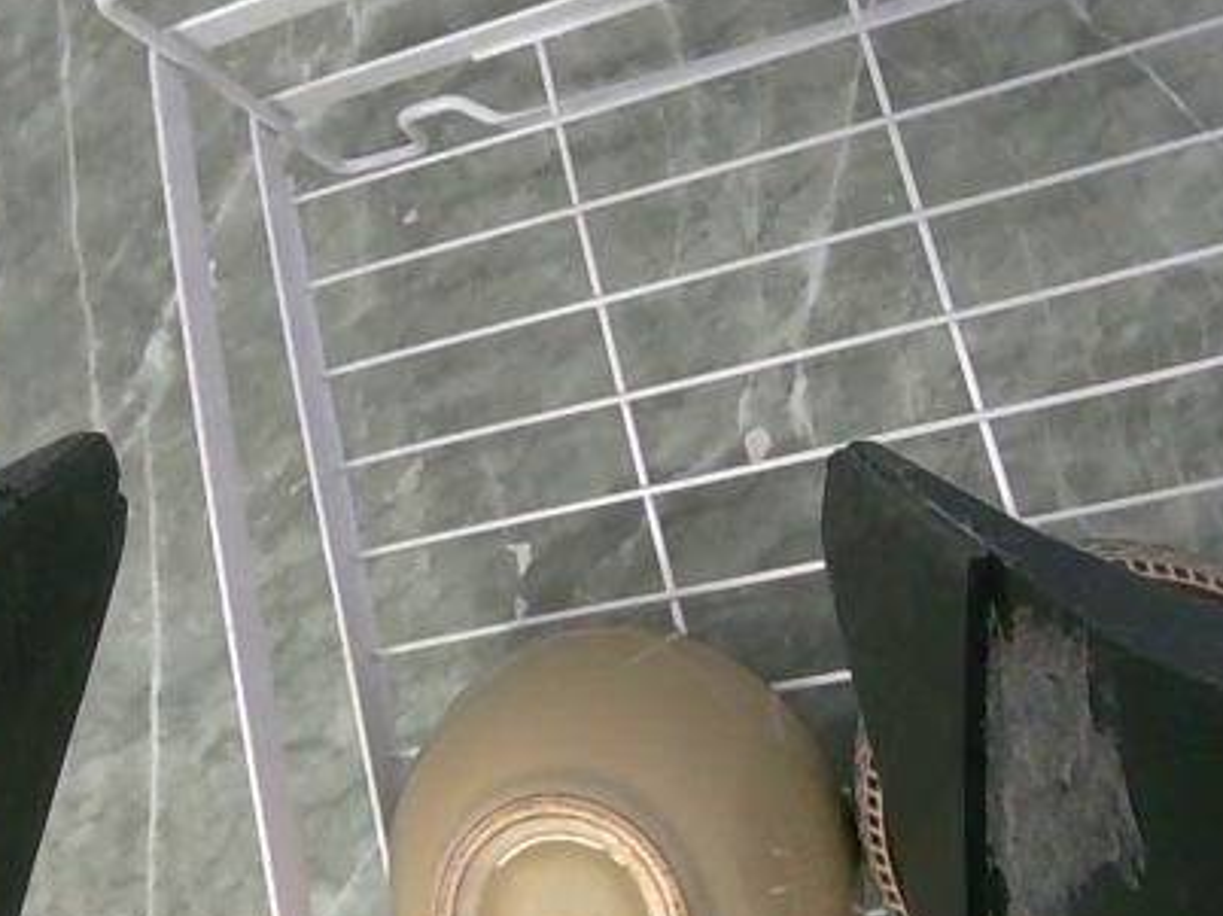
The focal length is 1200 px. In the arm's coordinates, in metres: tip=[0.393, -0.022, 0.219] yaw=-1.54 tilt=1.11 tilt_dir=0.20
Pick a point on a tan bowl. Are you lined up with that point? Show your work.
Tan bowl: at (616, 877)
Where the gripper would land if lowered vertically: (739, 510)
Error right in the image ~ -0.011 m
Error up in the image ~ -0.076 m
Image right, in the arm's axes = (cos(yaw), sin(yaw)) = (cos(-1.54), sin(-1.54)) = (0.031, -1.000)
Image up, in the arm's axes = (-sin(yaw), cos(yaw)) = (1.000, 0.031)
Move = error right * image right + error up * image up = -0.011 * (0.031, -1.000) + (-0.076) * (1.000, 0.031) = (-0.076, 0.009) m
New position = tip + move = (0.393, -0.022) + (-0.076, 0.009) = (0.317, -0.013) m
Distance to move = sqrt((-0.076)**2 + 0.009**2) = 0.077 m
Lined up (within 0.02 m)? 0.077 >= 0.02, so no
